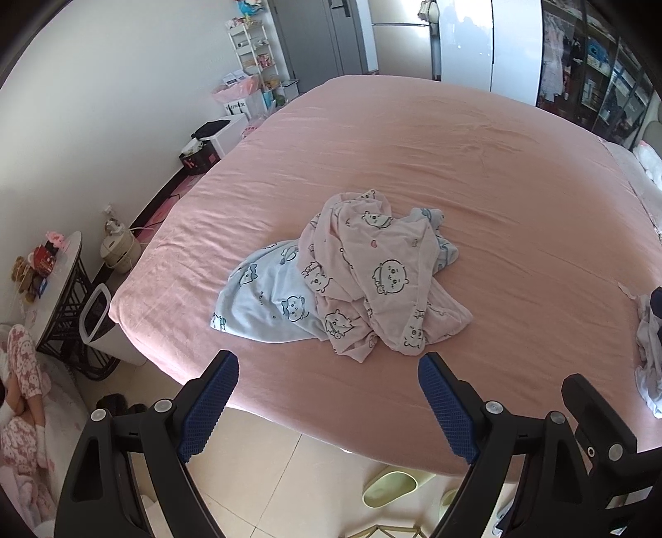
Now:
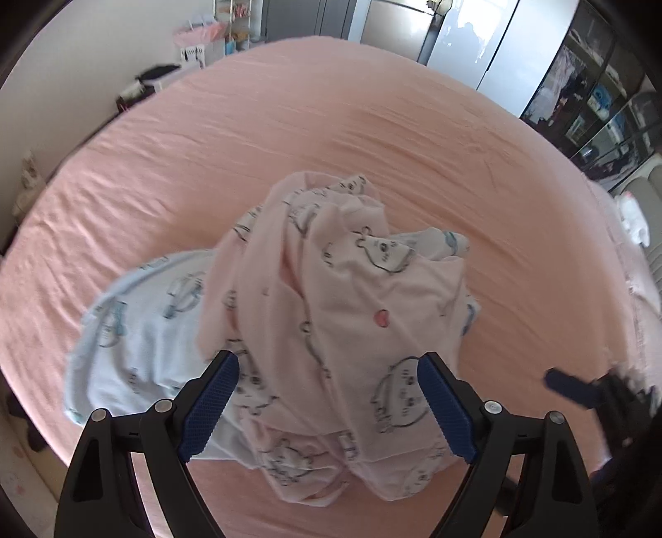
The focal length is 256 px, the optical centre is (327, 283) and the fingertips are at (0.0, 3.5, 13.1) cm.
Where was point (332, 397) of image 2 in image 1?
[355, 277]
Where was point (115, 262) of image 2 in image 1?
[238, 256]
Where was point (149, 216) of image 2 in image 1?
[256, 230]
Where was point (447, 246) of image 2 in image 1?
[423, 216]
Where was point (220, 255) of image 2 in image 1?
[304, 234]
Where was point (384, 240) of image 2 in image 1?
[375, 215]
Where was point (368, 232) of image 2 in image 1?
[368, 213]
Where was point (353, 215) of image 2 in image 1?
[359, 207]
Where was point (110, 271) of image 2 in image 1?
[236, 260]
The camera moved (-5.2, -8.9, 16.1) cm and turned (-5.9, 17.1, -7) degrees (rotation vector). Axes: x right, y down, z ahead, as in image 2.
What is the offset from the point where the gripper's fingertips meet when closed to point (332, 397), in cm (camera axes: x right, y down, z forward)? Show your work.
Same point in image 1: (355, 277)
Lens distortion: small
Without the rotation = (355, 277) rotated by (5.9, -17.1, 7) degrees = (280, 249)
Disparity in y = 249 − 397 = -148 px
Pixels from centre = 249 − 283 = -34 px
Depth = (focal length × move down − pixels from centre × move ahead) / disparity = (256 × (-8.9) − (-34) × 16.1) / (-148) = (-2278.4 − (-547.4)) / (-148) = -1731 / (-148) = 11.7 cm
Right of the camera ≈ 0.3 cm
Down from the camera ≈ 5.6 cm
From the fingertips = (right, down, depth) − fingertips = (0.3, 5.6, 11.7) − (0.0, 3.5, 13.1) = (0.3, 2.1, -1.4) cm
If I closed now, would that point be between the fingertips? maybe
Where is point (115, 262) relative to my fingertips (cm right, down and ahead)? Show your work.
Same point in image 1: (238, 256)
Lens distortion: significant, but it mostly cancels in the depth
Without the rotation = (238, 256) rotated by (5.9, -17.1, 7) degrees = (143, 204)
Disparity in y = 204 − 262 = -58 px
Pixels from centre = 204 − 283 = -79 px
Depth = (focal length × move down − pixels from centre × move ahead) / disparity = (256 × (-8.9) − (-79) × 16.1) / (-58) = (-2278.4 − (-1271.9)) / (-58) = -1006.5 / (-58) = 17.4 cm
Right of the camera ≈ -19.5 cm
Down from the camera ≈ -1.9 cm
From the fingertips = (right, down, depth) − fingertips = (-19.5, -1.9, 17.4) − (0.0, 3.5, 13.1) = (-19.5, -5.4, 4.3) cm
If I closed now, would that point be between the fingertips? no
